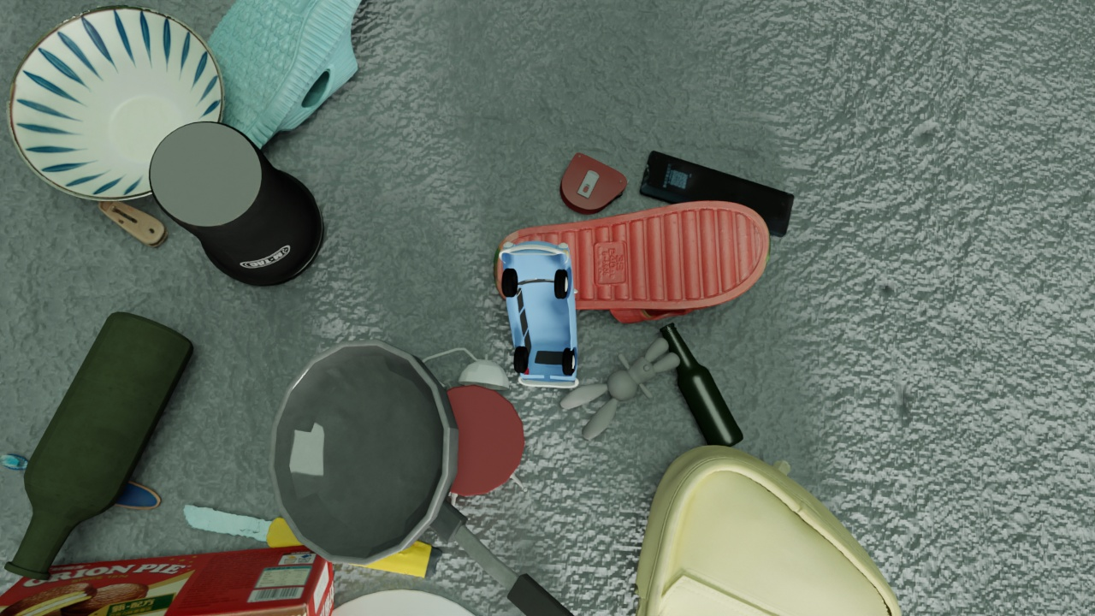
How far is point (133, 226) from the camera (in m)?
0.68
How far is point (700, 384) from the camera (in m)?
0.70
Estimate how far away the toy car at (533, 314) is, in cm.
66.9
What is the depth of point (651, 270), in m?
0.69
